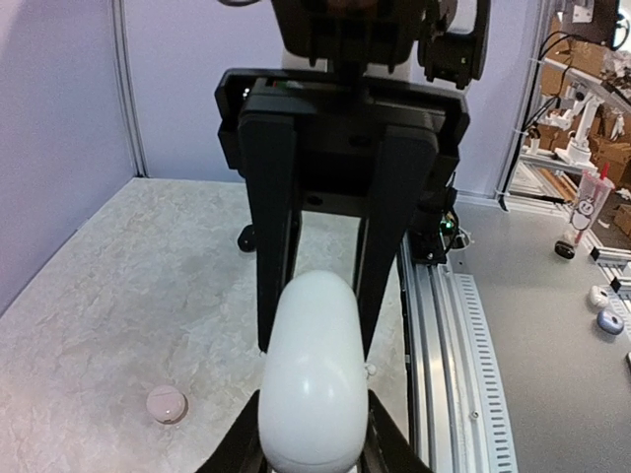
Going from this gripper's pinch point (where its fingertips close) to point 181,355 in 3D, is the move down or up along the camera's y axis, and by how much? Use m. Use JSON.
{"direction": "down", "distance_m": 0.119}

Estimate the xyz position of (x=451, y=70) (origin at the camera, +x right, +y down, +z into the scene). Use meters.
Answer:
(0.191, -0.223, 0.400)

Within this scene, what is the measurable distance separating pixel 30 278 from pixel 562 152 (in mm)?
1760

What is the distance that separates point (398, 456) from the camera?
61 mm

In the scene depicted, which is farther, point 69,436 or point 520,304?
point 520,304

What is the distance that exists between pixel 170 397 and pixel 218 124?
0.67 metres

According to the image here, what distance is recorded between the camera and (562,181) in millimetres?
978

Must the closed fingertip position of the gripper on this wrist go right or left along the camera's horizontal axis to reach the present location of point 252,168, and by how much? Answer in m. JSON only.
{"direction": "left", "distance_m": 0.020}

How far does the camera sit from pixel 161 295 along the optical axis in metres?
0.51

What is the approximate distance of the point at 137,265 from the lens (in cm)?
56.7

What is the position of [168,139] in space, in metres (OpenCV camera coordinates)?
(-0.403, -0.259, 0.854)

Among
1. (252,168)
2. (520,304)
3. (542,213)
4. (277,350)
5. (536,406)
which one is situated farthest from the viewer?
(542,213)

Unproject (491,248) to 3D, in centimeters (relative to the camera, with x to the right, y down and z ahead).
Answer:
(37.7, 3.5, 64.1)

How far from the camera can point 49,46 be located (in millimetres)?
474

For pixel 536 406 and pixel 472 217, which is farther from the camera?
pixel 472 217

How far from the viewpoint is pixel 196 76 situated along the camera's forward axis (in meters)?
0.74

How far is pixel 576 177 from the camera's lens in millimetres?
1023

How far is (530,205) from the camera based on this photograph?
800 millimetres

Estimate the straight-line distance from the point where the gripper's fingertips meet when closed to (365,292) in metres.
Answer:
0.04

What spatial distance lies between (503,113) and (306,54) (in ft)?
2.62

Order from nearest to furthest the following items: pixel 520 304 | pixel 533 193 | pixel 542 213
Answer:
pixel 520 304
pixel 542 213
pixel 533 193

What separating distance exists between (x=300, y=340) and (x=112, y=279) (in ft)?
1.92

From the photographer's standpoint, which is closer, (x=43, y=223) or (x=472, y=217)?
(x=43, y=223)

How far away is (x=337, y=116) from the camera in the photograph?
0.351 feet

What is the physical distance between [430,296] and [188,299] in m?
0.40

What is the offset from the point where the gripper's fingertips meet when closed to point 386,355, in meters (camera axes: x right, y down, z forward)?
(0.103, 0.119, 0.346)

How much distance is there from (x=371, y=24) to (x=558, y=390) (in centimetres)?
53.7
